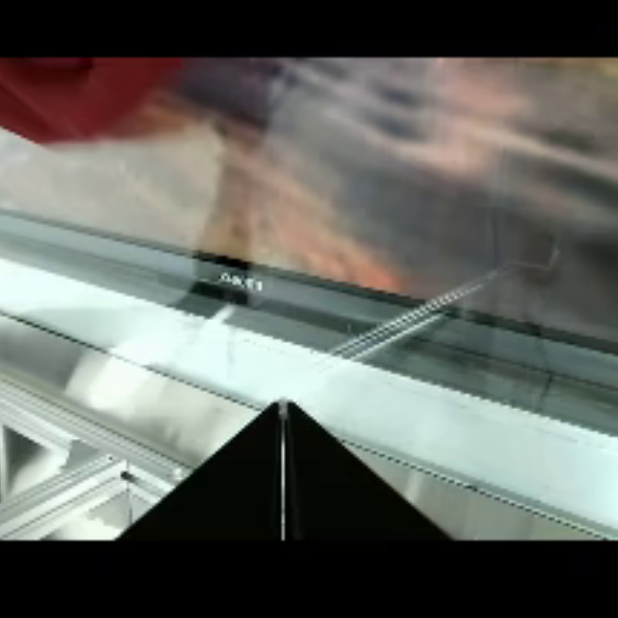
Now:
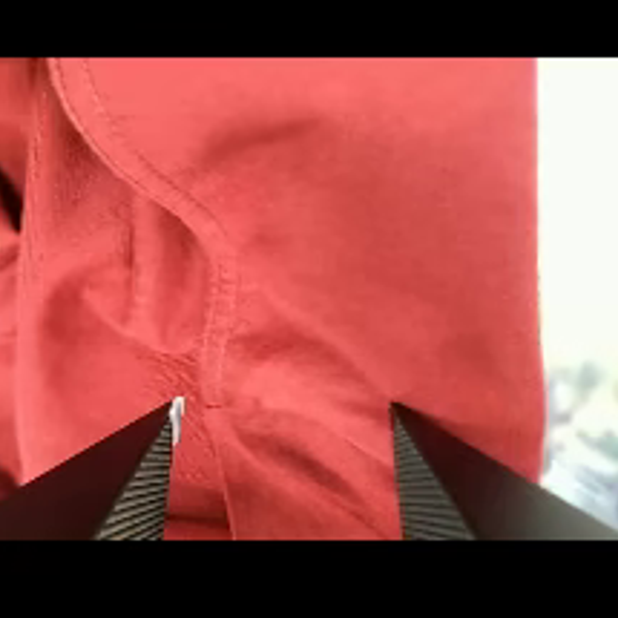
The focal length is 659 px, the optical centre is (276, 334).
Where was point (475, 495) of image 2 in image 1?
on the gripper
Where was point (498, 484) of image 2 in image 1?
on the gripper
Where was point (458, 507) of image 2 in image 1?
on the gripper
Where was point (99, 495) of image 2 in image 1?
on the gripper
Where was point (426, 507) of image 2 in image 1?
on the gripper
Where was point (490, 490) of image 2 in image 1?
on the gripper
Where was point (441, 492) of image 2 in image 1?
on the gripper
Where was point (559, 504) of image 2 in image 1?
on the gripper
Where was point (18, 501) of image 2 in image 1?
on the gripper
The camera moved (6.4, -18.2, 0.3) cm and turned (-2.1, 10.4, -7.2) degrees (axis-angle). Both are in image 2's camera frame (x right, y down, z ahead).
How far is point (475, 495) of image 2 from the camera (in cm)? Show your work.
Same point in image 1: it moves with the camera, so can't triangulate
Depth by eye ≈ 13.9 cm
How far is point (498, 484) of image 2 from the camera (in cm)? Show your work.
Same point in image 1: it moves with the camera, so can't triangulate
Depth by eye ≈ 14.3 cm
